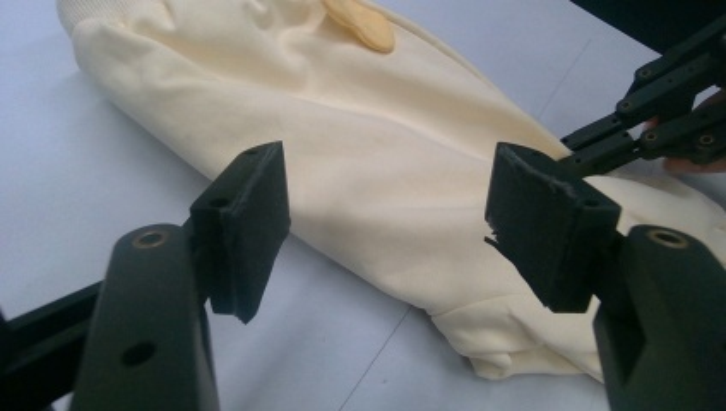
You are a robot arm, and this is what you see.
Prompt: Out of the surface at 142,91 and the surface at 653,300, which one is the farther away?
Response: surface at 142,91

Prompt: Out of the surface at 339,336 and the surface at 636,36, which one is the farther away?
Response: surface at 636,36

Prompt: Out of the surface at 678,113 and the surface at 48,107, which one is the farther away?
Response: surface at 678,113

Prompt: Using depth, how far is the surface at 142,91 from the surface at 636,36 in meters? Number only.
Response: 0.509

Prompt: Estimate depth: the surface at 632,156. Give it in meters. Number only.
Response: 0.207

Prompt: Work out how far the surface at 339,336 is from the surface at 48,107. Give it in meters. Number only.
Response: 0.177

Prompt: what's the real distance the surface at 653,300 to the surface at 632,156
Give it in meters. Number only.
Response: 0.185

